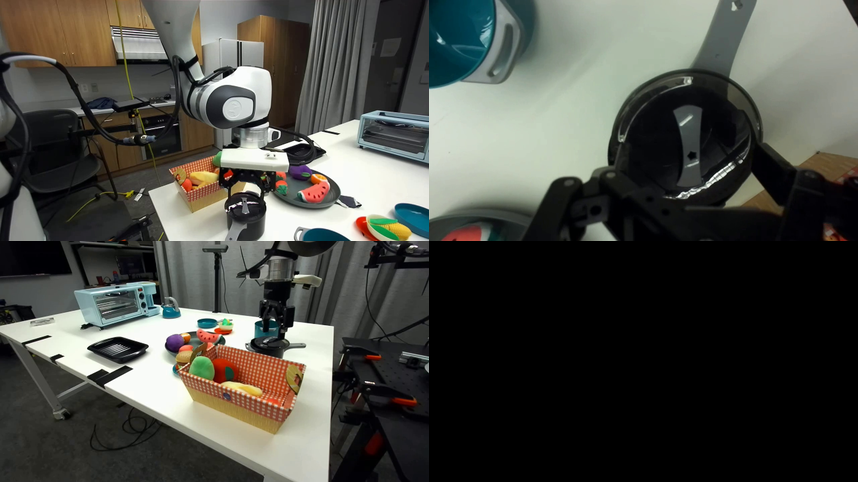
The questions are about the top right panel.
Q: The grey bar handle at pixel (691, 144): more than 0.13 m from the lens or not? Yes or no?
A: yes
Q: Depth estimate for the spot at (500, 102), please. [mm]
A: approximately 254 mm
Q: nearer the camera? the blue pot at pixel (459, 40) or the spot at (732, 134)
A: the spot at (732, 134)
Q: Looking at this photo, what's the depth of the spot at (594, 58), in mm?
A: approximately 244 mm
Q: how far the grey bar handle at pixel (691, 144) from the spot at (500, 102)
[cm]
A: approximately 20.3 cm
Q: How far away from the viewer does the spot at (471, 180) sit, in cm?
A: approximately 27.9 cm
